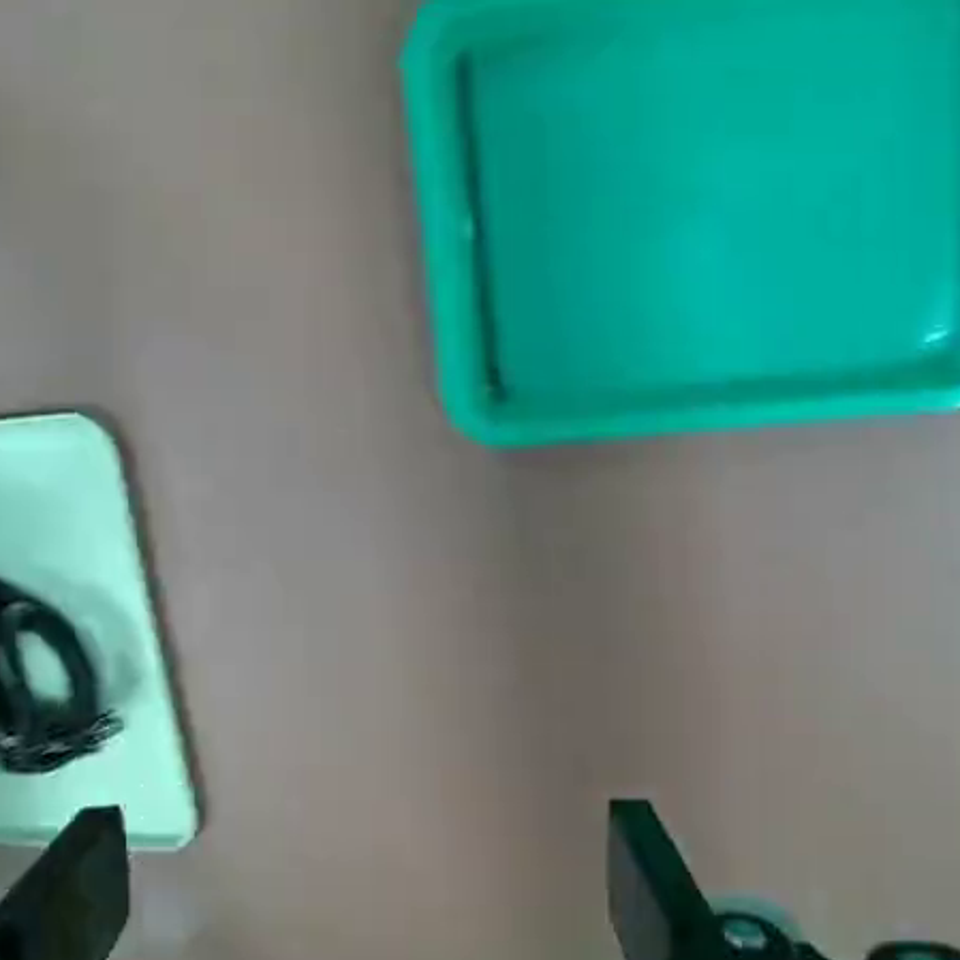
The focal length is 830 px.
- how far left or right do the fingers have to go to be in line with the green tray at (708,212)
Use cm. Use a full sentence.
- In the left-right direction, the green tray at (708,212) is displaced from the claw by 17.8 cm to the right.
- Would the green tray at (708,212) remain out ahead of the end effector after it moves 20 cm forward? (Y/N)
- Y
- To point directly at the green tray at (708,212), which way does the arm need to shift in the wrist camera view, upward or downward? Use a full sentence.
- To be aimed dead at the green tray at (708,212), I should move in my camera view up.
